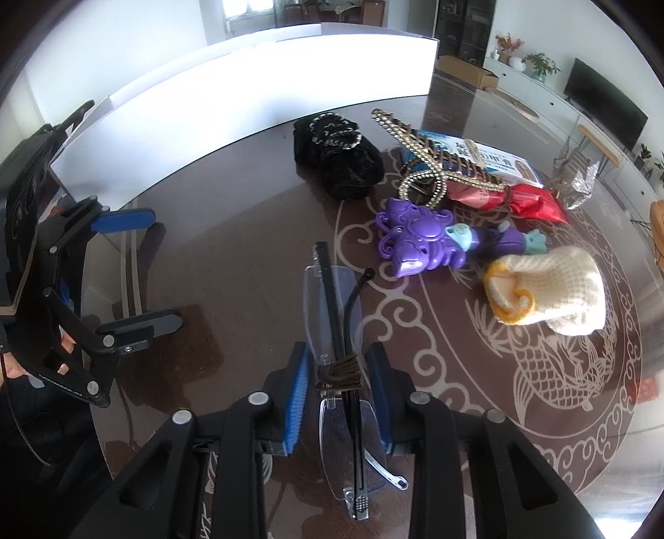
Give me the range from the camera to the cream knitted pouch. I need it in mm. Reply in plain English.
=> The estimated depth of the cream knitted pouch from the camera is 113 mm.
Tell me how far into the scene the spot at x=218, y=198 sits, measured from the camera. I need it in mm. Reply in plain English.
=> Along the camera's viewing axis, the spot at x=218, y=198 is 188 mm out.
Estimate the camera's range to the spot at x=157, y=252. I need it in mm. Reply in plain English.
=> The camera sees the spot at x=157, y=252 at a depth of 165 mm.
